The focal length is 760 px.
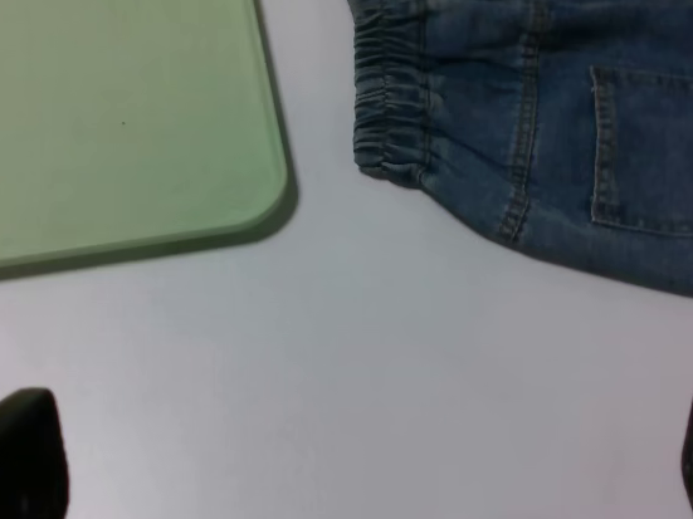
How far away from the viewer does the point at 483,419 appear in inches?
14.24

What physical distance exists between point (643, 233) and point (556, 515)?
0.160 meters

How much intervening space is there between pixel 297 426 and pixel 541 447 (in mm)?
112

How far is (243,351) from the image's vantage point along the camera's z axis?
0.371 metres

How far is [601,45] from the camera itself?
1.563 feet

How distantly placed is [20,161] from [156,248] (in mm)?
89

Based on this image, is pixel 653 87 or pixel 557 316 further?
pixel 653 87

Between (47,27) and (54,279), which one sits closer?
(54,279)

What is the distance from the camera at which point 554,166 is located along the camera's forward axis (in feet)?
1.415

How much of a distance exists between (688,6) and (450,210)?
0.220 meters

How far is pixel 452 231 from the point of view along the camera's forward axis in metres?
0.411

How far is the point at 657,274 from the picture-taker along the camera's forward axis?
40.4 centimetres

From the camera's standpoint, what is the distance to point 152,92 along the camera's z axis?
43.9cm

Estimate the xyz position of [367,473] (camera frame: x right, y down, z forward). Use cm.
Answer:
(1.0, 9.6, 34.6)

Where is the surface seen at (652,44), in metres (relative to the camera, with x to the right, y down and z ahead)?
(0.190, -0.134, 0.480)

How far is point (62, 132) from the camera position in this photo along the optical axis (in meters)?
0.418

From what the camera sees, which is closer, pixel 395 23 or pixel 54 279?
pixel 54 279

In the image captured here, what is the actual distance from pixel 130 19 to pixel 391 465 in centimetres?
30.6

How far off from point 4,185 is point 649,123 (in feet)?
1.183

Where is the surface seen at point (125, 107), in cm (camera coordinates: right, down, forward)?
(-12.5, -8.6, 43.1)

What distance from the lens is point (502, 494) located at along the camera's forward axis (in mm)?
345
